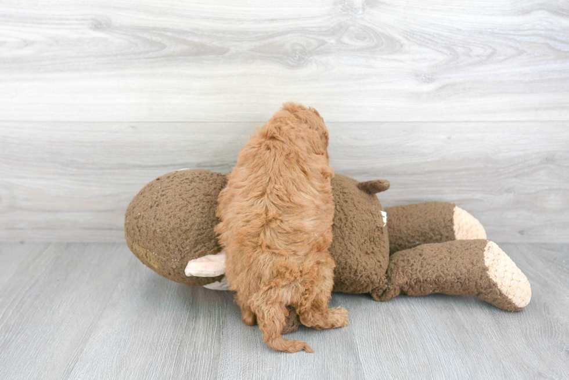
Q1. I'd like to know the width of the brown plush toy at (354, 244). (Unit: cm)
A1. Approximately 22.5 cm.

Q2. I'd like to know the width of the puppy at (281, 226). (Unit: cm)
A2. Approximately 14.3 cm.

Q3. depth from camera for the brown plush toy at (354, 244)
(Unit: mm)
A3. The camera is 732 mm from the brown plush toy at (354, 244).

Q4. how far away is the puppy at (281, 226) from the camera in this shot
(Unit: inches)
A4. It's 25.2 in away.

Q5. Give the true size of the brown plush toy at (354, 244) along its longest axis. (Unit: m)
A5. Best guess, 0.561 m.

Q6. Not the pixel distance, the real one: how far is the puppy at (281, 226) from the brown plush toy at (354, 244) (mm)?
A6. Roughly 140 mm.

